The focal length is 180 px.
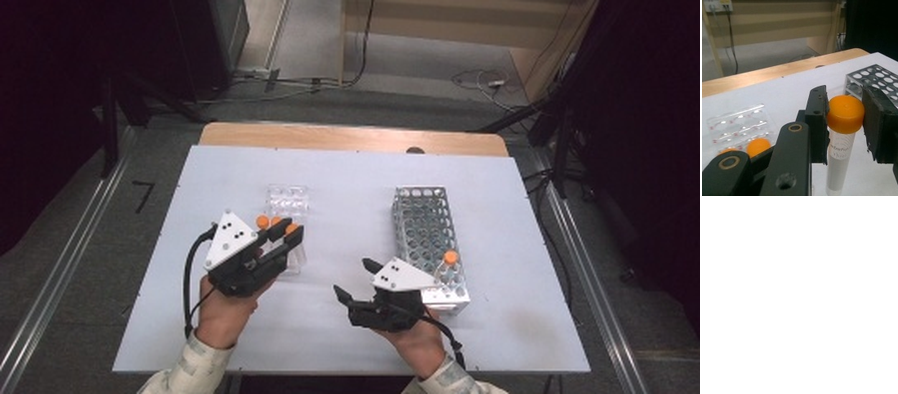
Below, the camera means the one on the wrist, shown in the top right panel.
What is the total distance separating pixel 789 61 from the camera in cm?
201.3

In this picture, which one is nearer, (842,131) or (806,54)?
(842,131)

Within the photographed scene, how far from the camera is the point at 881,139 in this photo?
0.247 feet

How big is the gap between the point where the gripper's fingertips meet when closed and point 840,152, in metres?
0.04

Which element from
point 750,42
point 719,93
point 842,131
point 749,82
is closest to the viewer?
point 842,131

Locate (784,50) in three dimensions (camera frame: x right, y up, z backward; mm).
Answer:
(-190, 596, -2265)

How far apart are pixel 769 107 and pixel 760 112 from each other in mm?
117

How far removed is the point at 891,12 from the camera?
43.62 inches

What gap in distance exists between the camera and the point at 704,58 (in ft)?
6.99

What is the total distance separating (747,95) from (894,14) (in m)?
1.13

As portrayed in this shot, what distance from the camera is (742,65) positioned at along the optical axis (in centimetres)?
191.4

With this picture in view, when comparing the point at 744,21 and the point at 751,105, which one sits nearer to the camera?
the point at 751,105

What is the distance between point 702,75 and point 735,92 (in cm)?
161.8

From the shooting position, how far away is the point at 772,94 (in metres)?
0.43

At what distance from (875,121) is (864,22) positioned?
4.961 ft

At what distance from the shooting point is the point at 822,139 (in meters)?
0.08

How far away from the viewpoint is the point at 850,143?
11.4 cm

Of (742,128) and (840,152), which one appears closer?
(840,152)

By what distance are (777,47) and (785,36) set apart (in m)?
0.70

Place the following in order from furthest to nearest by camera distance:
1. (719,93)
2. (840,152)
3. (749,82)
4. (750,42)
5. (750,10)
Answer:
(750,42), (750,10), (749,82), (719,93), (840,152)

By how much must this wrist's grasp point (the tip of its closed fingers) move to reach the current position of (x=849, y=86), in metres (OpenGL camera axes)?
(0.082, 0.026, -0.268)

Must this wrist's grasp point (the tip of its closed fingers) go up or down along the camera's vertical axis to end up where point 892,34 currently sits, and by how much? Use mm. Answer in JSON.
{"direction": "up", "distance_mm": 441}

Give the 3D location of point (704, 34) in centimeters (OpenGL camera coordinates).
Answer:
(-134.2, 91.8, -274.8)

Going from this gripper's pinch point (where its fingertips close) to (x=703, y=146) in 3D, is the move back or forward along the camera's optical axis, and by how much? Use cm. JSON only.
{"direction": "forward", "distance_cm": 20.5}

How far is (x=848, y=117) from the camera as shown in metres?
0.10

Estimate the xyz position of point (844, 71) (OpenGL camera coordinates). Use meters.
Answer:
(0.133, 0.079, -0.517)

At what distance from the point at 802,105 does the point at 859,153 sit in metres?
0.16
